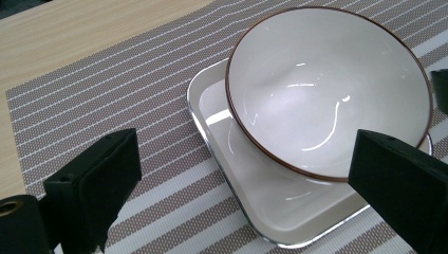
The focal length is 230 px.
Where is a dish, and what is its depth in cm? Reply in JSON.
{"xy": [296, 205], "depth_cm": 17.0}
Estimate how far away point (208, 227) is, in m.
0.17
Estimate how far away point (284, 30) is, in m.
0.16
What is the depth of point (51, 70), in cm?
22.5
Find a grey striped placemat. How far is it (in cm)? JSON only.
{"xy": [118, 91], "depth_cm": 21.3}
